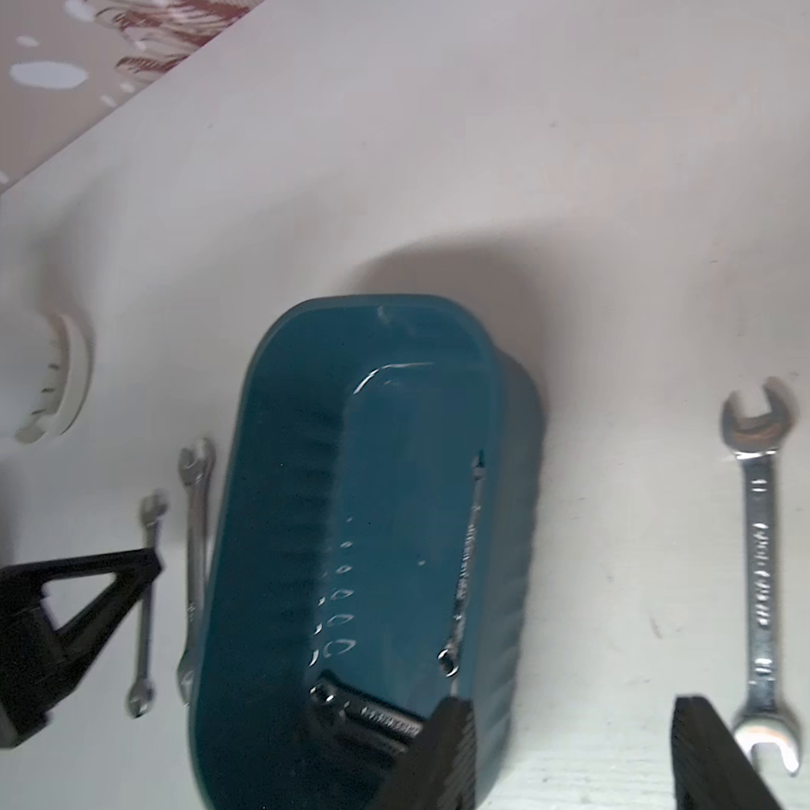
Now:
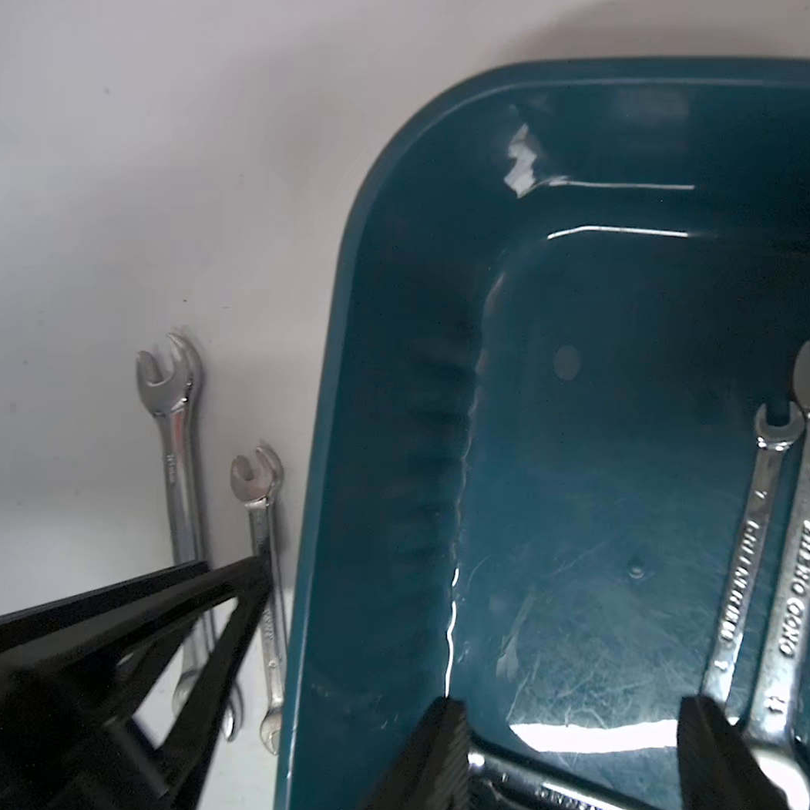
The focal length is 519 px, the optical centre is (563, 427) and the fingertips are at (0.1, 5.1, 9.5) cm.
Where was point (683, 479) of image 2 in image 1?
[440, 504]
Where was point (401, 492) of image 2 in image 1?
[281, 512]
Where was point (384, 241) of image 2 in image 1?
[263, 383]
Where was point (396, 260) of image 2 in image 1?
[272, 390]
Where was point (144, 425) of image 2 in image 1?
[181, 493]
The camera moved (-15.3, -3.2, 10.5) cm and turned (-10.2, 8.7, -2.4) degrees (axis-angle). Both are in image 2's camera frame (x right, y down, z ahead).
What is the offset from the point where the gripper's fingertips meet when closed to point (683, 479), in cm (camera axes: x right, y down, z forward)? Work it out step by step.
In image 1: (440, 504)
Lens distortion: small
With the camera's turn undone = (440, 504) rotated by (10.2, -8.7, 2.4) degrees = (353, 405)
Shift in x = 353 - 683 = -330 px
Pixels from centre = 353 - 563 = -210 px
Depth = (focal length * move right - pixels from centre * move ahead) / shift = (519 * (-15.3) - (-210) * 10.5) / (-330) = (-7940.7 - (-2205)) / (-330) = -5735.7 / (-330) = 17.4 cm
Right of the camera = (x - centre x) * depth / focal length = (683 - 563) * 17.4 / 519 = 4.0 cm
Down from the camera = (y - centre y) * depth / focal length = (479 - 427) * 17.4 / 519 = 1.7 cm
From the fingertips = (right, down, depth) - fingertips = (4.0, 1.7, 17.4) - (0.1, 5.1, 9.5) = (3.9, -3.4, 7.9) cm
Between the fingers? no
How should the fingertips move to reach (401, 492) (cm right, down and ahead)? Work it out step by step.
In image 1: (281, 512)
Lens distortion: small
With the camera's turn undone = (281, 512) rotated by (10.2, -8.7, 2.4) degrees = (171, 408)
Shift in x = 171 - 401 = -230 px
Pixels from centre = 171 - 563 = -392 px
Depth = (focal length * move right - pixels from centre * move ahead) / shift = (519 * (-15.3) - (-392) * 10.5) / (-230) = (-7940.7 - (-4116)) / (-230) = -3824.7 / (-230) = 16.6 cm
Right of the camera: about -5.2 cm
Down from the camera: about 1.9 cm
From the fingertips = (right, down, depth) - fingertips = (-5.2, 1.9, 16.6) - (0.1, 5.1, 9.5) = (-5.3, -3.2, 7.1) cm
Between the fingers? no
